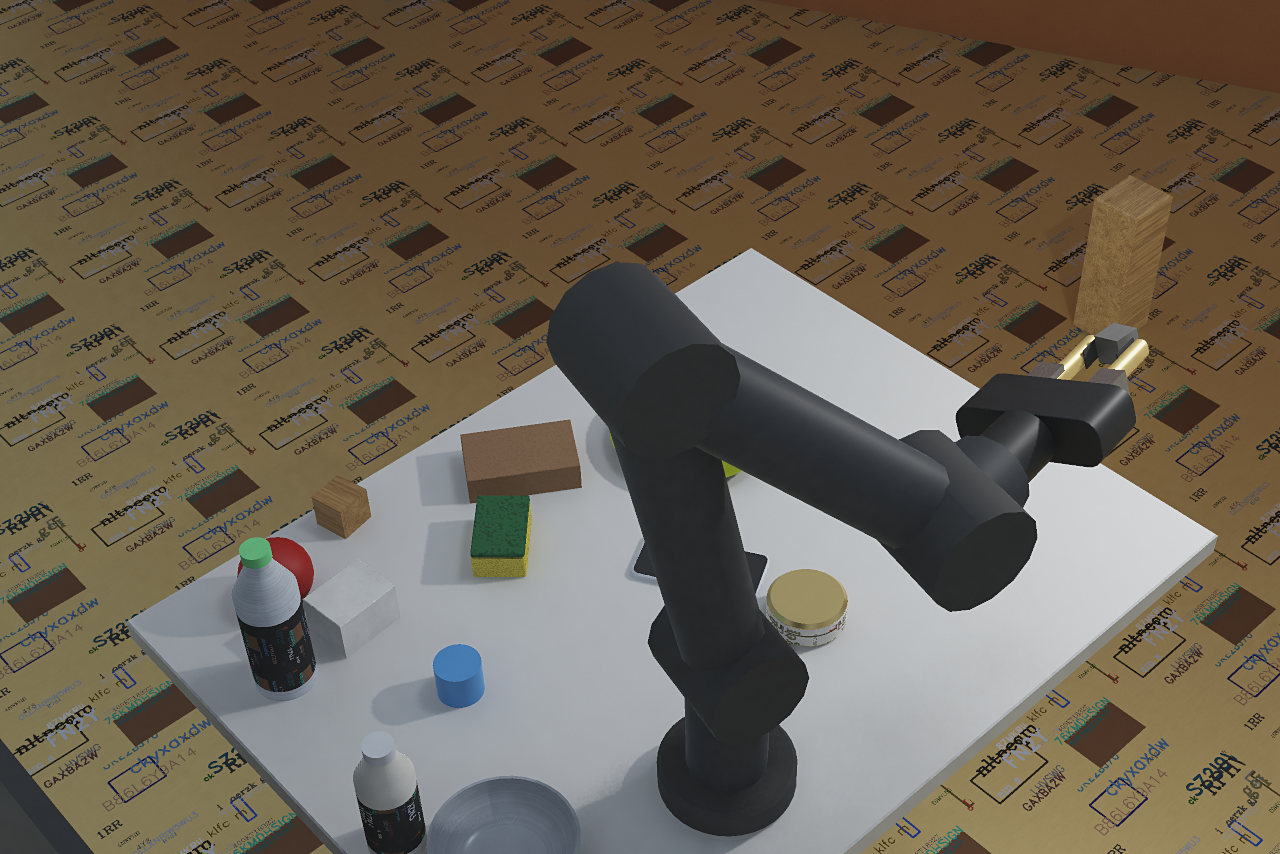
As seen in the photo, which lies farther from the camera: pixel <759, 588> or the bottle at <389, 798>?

Probably pixel <759, 588>.

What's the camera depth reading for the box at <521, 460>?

It's roughly 2.08 m from the lens.

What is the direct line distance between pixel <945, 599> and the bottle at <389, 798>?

About 0.55 m apart.

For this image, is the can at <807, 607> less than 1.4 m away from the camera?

No.

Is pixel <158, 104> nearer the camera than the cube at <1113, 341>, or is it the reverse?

The cube at <1113, 341>, I think.

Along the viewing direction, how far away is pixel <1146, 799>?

Roughly 2.71 m from the viewpoint.

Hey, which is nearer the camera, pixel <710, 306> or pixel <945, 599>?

Looks like pixel <945, 599>.

